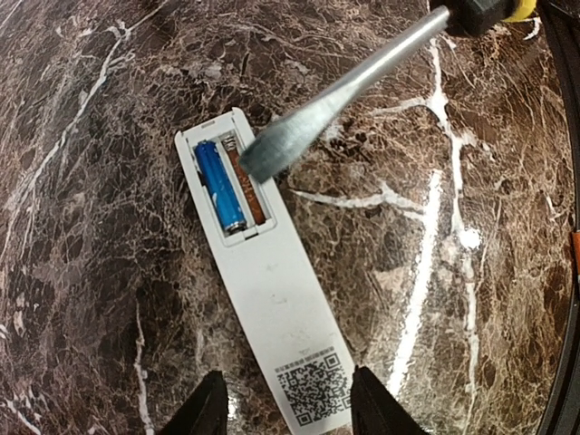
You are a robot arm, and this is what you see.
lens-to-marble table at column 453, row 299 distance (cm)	13.4
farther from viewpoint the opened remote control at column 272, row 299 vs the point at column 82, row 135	point at column 82, row 135
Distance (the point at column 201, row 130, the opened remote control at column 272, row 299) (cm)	8.3
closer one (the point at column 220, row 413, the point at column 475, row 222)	point at column 220, row 413
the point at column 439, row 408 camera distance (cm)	12.3
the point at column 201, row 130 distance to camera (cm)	13.9
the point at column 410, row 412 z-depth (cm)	12.4
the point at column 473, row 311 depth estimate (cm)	13.2
